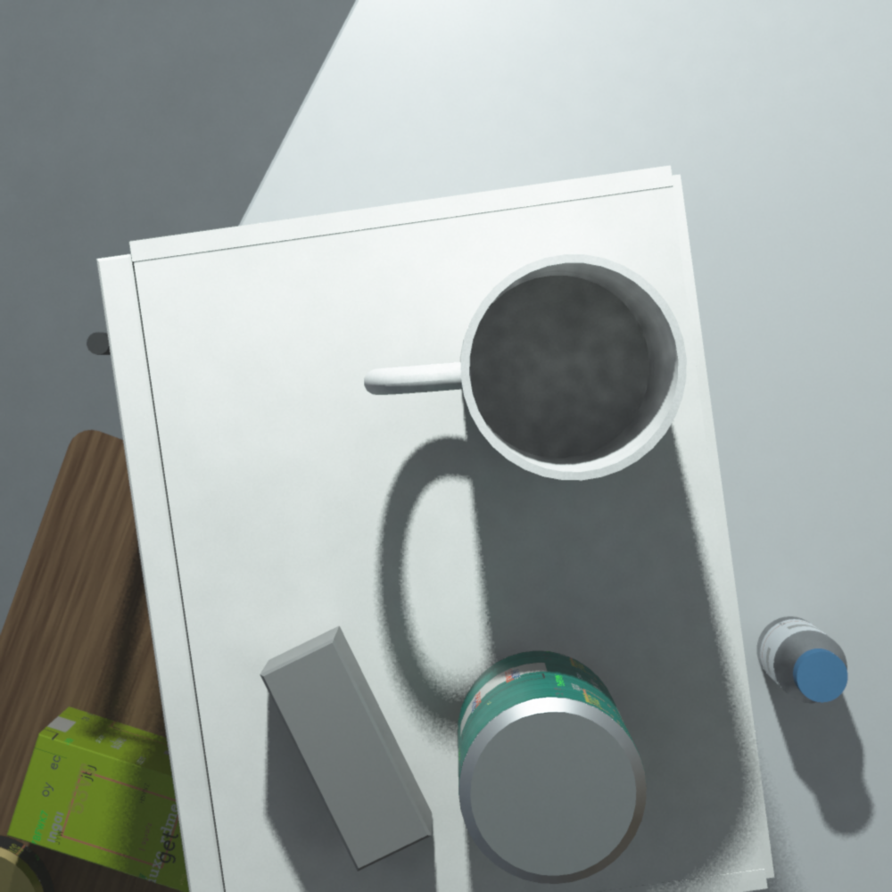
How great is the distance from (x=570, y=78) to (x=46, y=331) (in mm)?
784

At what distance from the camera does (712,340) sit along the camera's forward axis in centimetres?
126.3

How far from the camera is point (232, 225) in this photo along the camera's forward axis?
6.154 feet

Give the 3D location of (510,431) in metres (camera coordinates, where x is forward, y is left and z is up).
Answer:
(0.803, -0.026, 0.006)

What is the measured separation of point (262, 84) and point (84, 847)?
2.960 ft

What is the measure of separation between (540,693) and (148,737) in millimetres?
607

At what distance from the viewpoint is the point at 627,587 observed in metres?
0.810

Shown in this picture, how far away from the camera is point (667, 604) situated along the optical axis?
2.657 feet

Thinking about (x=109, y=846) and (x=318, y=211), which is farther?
(x=318, y=211)

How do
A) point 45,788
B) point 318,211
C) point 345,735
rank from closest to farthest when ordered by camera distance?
point 345,735 < point 45,788 < point 318,211

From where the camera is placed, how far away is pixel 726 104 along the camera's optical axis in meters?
1.257

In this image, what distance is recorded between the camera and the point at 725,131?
1.258 m

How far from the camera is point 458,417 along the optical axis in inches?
31.77

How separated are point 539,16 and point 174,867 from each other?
0.574 m

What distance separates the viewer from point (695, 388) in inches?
31.74

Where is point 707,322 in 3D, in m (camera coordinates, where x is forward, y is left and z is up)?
(1.263, -0.167, 0.079)

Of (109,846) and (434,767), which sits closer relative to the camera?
(434,767)
